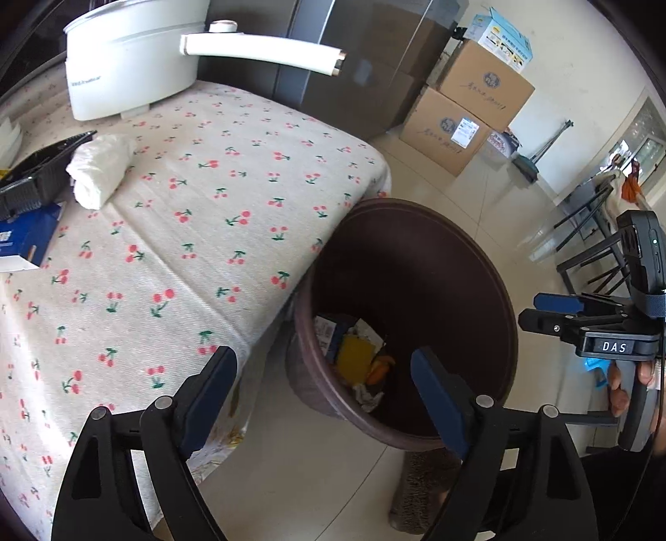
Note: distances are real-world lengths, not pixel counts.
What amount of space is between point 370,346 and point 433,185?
794 mm

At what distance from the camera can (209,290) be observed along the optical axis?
0.134 m

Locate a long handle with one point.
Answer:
[270,54]

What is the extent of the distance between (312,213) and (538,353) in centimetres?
96.1

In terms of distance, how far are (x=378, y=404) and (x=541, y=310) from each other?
10.86 inches

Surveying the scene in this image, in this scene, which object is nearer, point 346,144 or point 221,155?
point 221,155

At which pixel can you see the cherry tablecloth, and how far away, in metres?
(200, 232), 0.152 metres

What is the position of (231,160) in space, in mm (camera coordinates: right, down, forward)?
(-84, -108, 198)

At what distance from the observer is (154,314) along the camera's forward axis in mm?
117

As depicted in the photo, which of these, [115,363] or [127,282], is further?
[127,282]

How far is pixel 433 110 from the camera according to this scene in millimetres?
816

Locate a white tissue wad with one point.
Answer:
[102,168]

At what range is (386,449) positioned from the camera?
0.411 metres

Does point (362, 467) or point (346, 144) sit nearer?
point (346, 144)

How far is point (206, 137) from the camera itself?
0.209 m

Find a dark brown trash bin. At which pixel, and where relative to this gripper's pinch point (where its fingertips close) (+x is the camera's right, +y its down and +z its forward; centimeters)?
(491, 291), offset (21.5, -2.1, 15.0)

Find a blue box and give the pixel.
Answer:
(25, 241)

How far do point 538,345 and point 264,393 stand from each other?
0.928 m

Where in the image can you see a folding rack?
(590, 261)

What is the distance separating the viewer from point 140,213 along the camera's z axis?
14.6cm

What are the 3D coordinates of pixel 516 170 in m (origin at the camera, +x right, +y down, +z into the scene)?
(1.703, -0.984, 1.652)

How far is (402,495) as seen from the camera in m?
0.349

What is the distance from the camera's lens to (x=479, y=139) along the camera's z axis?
80.2cm
